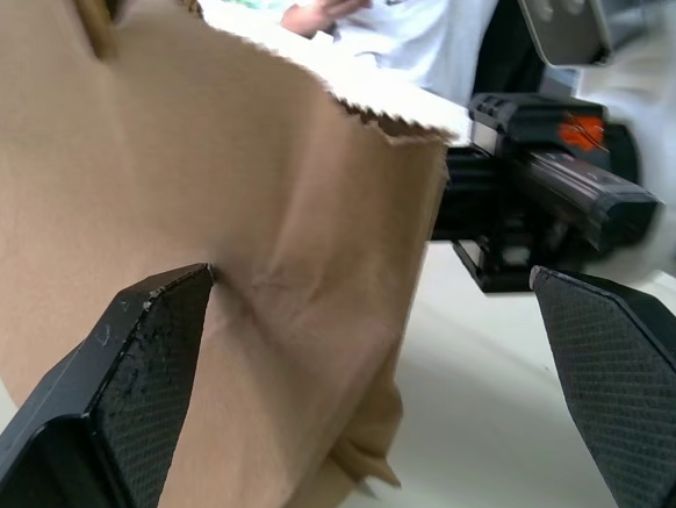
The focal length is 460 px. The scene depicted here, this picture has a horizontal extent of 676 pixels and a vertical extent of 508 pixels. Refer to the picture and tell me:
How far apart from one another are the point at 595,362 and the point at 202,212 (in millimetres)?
79

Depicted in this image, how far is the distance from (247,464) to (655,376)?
8.1 cm

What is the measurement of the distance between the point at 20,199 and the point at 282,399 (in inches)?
3.44

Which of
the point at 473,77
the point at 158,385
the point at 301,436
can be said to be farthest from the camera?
the point at 473,77

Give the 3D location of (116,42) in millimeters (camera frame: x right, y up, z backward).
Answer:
(-41, 39, -83)

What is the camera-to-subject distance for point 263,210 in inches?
3.55

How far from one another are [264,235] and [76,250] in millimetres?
56

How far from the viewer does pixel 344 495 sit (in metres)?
0.164

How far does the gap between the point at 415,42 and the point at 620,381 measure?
0.939 meters

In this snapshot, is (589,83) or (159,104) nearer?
(159,104)

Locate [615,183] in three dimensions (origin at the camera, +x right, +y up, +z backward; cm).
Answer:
(6.0, 1.5, -10.0)

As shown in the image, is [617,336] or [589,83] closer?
[617,336]

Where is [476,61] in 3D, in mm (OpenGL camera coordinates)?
(272, 379, -899)

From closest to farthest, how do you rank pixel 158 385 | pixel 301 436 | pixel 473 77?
pixel 158 385 < pixel 301 436 < pixel 473 77

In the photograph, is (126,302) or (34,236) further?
(34,236)

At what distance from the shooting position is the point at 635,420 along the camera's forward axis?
68 mm

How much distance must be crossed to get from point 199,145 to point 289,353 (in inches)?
1.81

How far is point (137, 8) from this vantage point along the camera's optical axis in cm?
8.0

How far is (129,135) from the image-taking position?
0.092 meters

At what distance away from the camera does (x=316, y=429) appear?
9.7cm

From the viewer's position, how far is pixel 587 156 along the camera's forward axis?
12.4cm

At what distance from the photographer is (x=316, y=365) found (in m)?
0.094

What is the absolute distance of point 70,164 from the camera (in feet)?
0.341
